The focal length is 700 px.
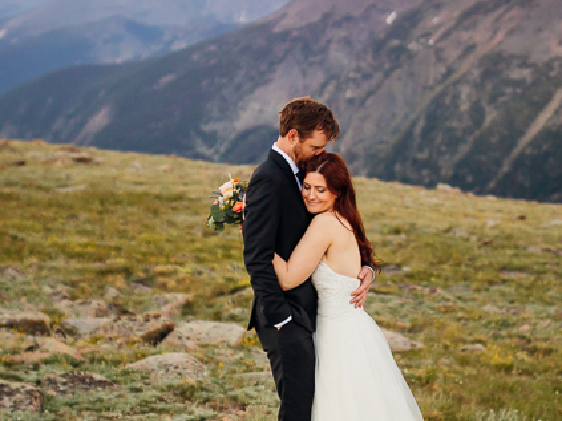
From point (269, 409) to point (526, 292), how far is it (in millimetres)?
12708

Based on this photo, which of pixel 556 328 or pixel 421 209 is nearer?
pixel 556 328

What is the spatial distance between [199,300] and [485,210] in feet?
79.2

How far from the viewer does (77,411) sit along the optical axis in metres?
11.2

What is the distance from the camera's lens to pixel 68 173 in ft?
122

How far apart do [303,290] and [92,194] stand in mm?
26198

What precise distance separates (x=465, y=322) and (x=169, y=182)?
73.5 ft

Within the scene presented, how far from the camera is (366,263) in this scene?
7.12 meters

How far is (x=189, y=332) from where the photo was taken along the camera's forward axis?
50.1 ft

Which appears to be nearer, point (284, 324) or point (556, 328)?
point (284, 324)

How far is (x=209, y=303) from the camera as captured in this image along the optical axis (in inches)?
713

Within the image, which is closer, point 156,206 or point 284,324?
point 284,324

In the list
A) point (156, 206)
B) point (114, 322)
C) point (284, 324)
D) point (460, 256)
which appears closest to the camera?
point (284, 324)

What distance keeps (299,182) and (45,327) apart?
10.2 m

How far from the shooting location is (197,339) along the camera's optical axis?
1504cm

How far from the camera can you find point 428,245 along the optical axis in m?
26.8

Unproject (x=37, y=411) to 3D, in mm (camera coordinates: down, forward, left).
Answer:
(3193, 11144, 3826)

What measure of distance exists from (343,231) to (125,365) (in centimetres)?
774

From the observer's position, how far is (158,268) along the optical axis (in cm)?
2065

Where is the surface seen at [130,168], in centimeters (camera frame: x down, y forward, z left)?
(-245, 4173, 882)

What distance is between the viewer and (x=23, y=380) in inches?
476

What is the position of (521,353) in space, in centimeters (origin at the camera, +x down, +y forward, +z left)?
(323, 1530, -540)

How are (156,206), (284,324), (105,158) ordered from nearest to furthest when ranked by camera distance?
(284,324) → (156,206) → (105,158)
